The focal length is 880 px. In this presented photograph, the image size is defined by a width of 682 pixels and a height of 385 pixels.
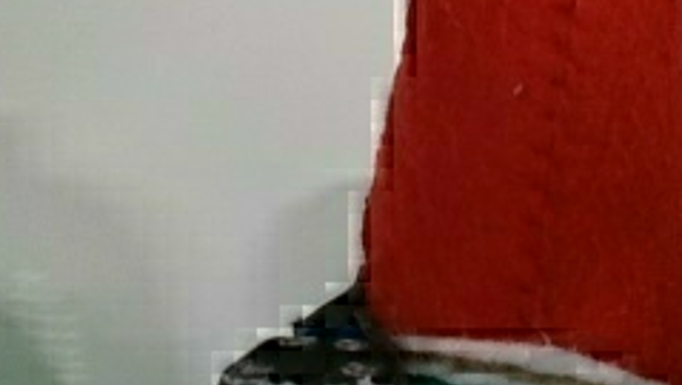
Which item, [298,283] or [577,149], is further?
[298,283]

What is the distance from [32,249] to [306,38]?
0.566 ft

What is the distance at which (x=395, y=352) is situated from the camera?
131 mm

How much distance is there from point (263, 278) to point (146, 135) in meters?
0.093

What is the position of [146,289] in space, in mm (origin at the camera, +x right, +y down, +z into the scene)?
(-95, 47, 435)

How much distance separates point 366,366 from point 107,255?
338mm

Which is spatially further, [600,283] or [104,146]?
[104,146]

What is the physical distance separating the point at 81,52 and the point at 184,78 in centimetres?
5.5

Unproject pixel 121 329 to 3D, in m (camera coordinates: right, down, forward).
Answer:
(-0.107, 0.066, 0.433)

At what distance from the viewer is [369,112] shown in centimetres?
43.8

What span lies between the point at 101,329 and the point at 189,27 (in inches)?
6.18

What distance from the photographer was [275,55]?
44.3 centimetres

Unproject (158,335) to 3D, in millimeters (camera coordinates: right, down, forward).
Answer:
(-89, 69, 431)

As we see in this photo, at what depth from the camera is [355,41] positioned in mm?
441

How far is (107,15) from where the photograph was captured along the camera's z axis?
0.450m

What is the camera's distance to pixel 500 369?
134 mm

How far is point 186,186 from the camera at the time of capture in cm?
43.9

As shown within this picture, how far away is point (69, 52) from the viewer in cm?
44.9

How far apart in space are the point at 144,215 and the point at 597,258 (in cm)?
33.4

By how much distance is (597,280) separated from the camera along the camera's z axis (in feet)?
0.441

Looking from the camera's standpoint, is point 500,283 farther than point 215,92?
No
